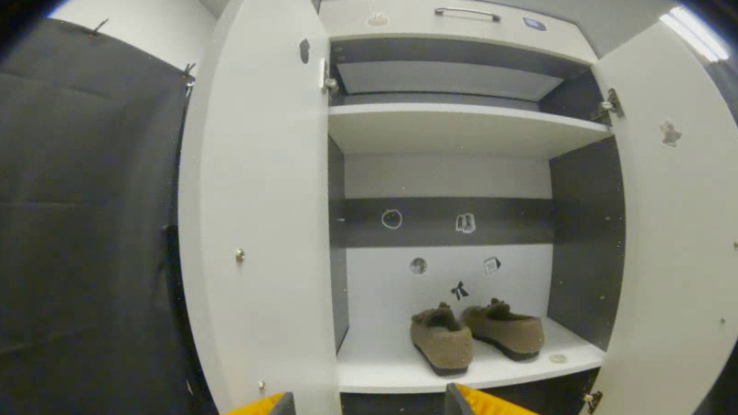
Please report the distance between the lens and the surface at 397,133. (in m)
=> 0.50 m.
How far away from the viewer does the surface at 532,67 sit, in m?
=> 0.47 m.
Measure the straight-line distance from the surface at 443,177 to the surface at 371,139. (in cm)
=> 21 cm.
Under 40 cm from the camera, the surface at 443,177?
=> No.
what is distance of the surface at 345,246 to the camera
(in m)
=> 0.65 m.
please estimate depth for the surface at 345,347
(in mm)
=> 522 mm.
